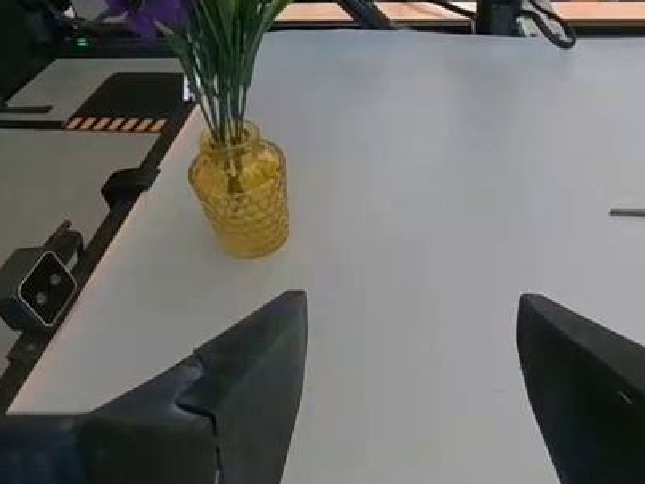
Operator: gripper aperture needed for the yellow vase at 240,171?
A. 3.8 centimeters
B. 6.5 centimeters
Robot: B
